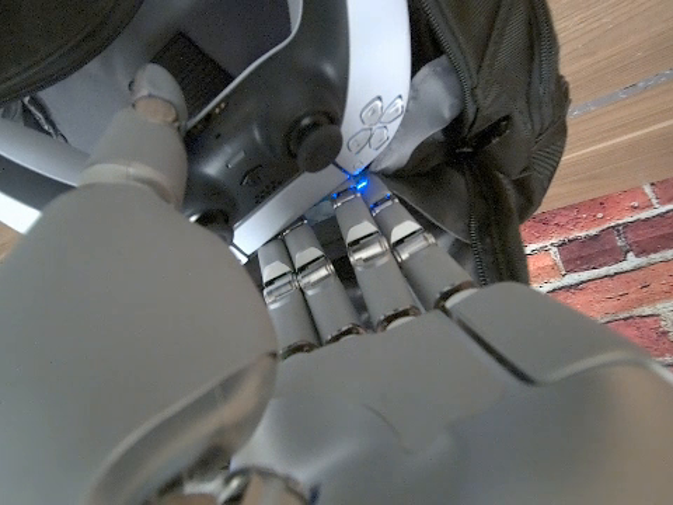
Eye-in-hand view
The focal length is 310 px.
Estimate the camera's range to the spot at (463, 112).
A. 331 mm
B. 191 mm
B. 191 mm
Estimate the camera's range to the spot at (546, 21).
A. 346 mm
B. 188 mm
B. 188 mm
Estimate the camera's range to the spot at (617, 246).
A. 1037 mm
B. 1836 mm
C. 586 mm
C. 586 mm
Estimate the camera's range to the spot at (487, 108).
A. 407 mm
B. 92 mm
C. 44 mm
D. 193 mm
D. 193 mm
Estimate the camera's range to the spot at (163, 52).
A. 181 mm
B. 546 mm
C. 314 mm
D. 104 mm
A. 181 mm
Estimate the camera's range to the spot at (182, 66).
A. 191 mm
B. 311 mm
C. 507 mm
A. 191 mm
